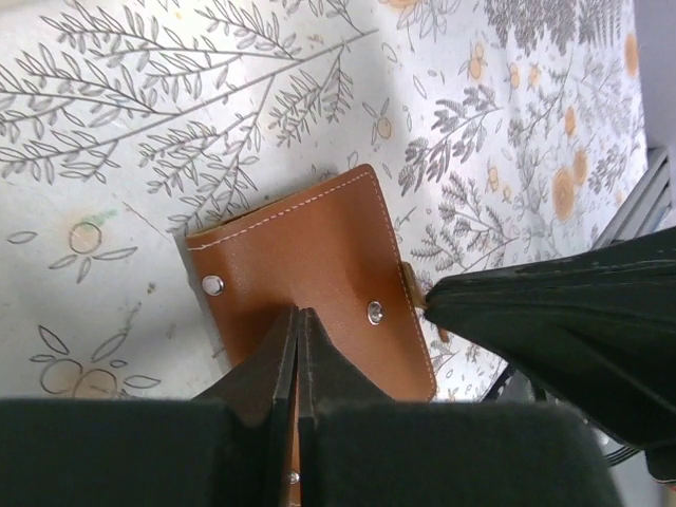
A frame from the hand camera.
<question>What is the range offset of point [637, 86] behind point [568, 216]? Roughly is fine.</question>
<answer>Something like 0.12 m.</answer>
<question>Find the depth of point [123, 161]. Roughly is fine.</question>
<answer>Close to 0.12 m.</answer>
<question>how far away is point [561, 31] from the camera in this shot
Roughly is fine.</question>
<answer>The camera is 0.34 m from point [561, 31].</answer>
